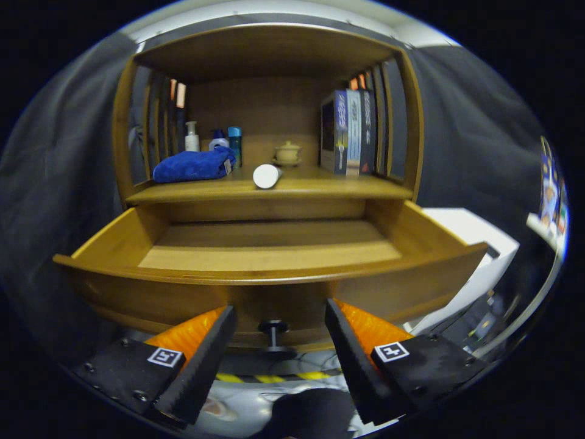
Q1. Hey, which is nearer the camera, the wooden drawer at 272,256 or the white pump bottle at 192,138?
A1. The wooden drawer

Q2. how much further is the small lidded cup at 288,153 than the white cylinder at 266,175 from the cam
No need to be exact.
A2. 0.23 meters

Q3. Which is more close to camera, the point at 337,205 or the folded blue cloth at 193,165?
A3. The folded blue cloth at 193,165

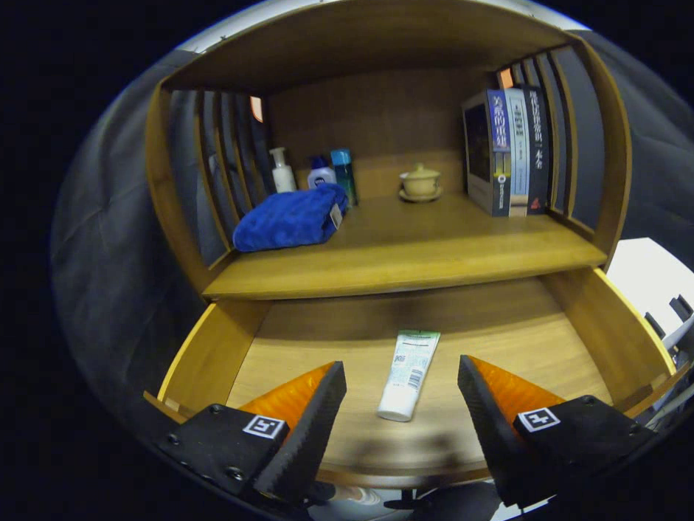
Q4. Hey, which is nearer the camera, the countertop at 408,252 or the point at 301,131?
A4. The countertop at 408,252

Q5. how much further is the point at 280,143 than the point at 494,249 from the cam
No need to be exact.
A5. 0.24 meters

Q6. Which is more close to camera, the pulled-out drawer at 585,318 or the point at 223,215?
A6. The pulled-out drawer at 585,318

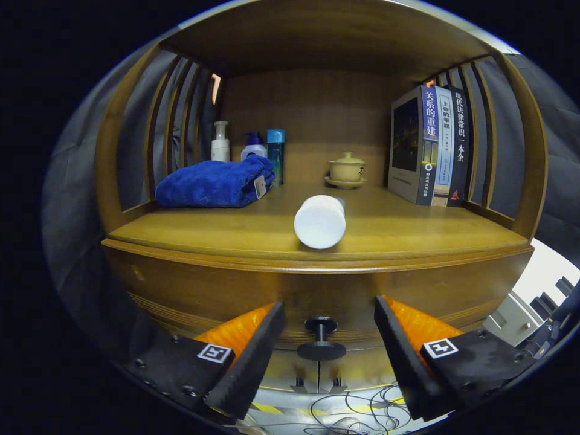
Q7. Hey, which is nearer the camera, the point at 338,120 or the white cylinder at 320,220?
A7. The white cylinder at 320,220

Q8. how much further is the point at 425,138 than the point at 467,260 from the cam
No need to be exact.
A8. 0.12 meters

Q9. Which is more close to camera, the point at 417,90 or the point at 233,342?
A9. The point at 233,342

